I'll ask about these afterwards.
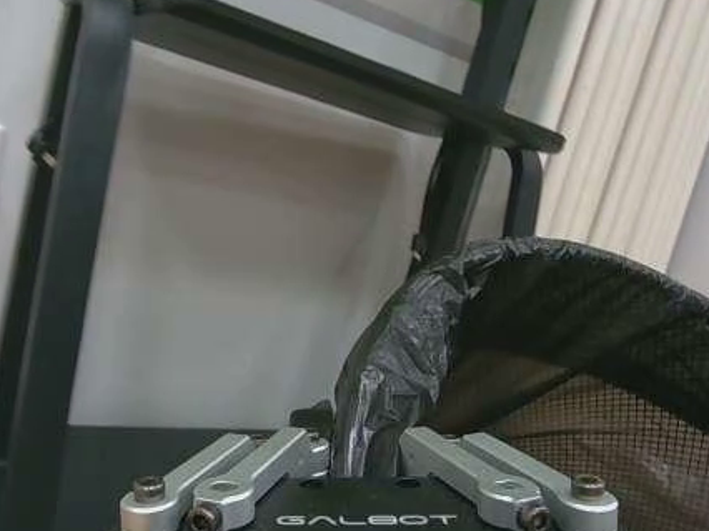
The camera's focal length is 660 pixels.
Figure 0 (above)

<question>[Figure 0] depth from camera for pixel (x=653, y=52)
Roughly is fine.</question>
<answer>101 centimetres</answer>
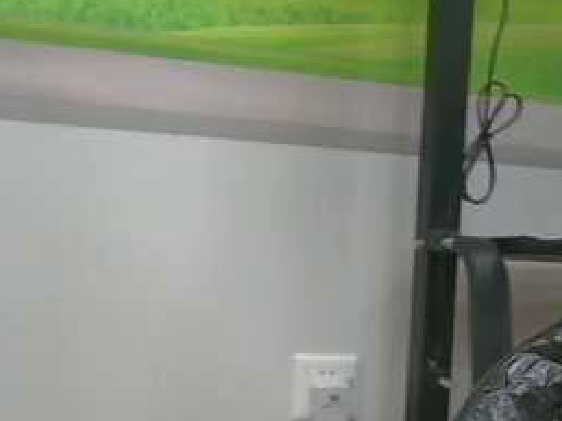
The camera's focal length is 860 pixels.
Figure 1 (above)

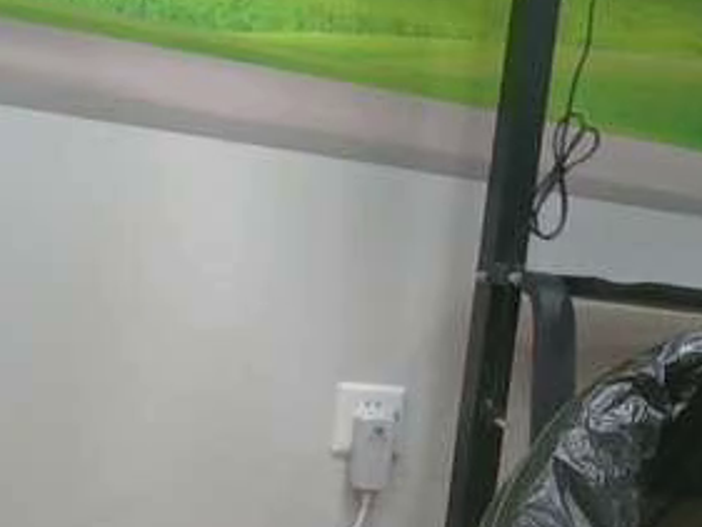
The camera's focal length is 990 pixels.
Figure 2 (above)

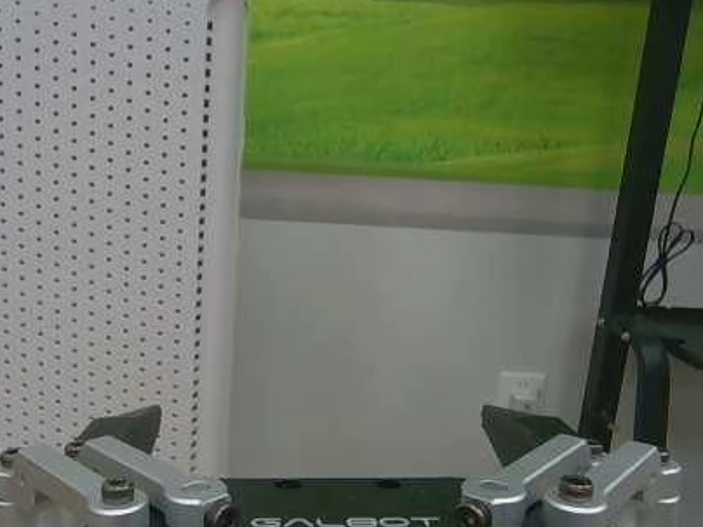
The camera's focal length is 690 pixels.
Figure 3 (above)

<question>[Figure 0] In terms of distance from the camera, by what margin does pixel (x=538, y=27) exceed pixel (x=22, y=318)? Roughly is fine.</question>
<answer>33 centimetres</answer>
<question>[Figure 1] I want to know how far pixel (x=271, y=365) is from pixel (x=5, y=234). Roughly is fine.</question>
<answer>34 centimetres</answer>
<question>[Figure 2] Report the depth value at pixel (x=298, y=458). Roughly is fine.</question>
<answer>114 centimetres</answer>
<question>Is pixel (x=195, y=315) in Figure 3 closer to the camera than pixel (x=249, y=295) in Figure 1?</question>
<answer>Yep</answer>
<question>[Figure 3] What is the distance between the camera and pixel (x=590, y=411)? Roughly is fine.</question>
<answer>116 centimetres</answer>
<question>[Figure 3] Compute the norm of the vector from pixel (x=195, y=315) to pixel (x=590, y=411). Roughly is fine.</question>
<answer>76 centimetres</answer>
